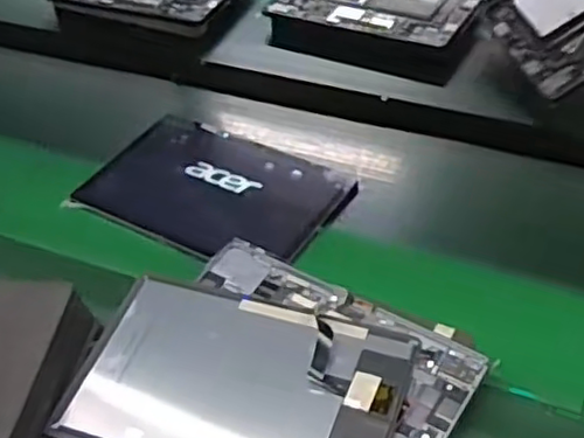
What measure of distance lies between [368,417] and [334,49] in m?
0.563

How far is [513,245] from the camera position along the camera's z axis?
744 millimetres

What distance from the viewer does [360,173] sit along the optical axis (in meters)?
0.776

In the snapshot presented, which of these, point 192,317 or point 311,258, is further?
point 311,258

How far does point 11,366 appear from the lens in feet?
1.812

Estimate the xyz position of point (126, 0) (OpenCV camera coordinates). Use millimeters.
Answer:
(-219, -290, 1051)

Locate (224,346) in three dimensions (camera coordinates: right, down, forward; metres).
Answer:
(-0.053, 0.105, 0.603)

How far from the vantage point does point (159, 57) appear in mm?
982

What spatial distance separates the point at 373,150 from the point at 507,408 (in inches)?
13.55

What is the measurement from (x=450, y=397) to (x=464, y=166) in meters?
0.305

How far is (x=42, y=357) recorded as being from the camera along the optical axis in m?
0.568

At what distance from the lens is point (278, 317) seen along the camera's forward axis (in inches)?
23.83

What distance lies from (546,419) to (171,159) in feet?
1.533

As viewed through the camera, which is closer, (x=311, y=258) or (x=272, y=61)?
(x=311, y=258)

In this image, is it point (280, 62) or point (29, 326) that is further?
point (280, 62)

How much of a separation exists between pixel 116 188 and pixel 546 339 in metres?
0.456

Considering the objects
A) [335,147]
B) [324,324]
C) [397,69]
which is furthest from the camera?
[397,69]

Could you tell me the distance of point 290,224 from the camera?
73.8 cm

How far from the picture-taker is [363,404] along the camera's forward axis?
0.539m

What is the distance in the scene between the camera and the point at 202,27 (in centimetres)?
101.6

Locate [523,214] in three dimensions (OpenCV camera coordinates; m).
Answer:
(0.238, -0.003, 0.748)

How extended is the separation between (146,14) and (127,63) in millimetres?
82

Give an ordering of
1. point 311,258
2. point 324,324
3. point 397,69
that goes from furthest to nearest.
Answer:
point 397,69, point 311,258, point 324,324
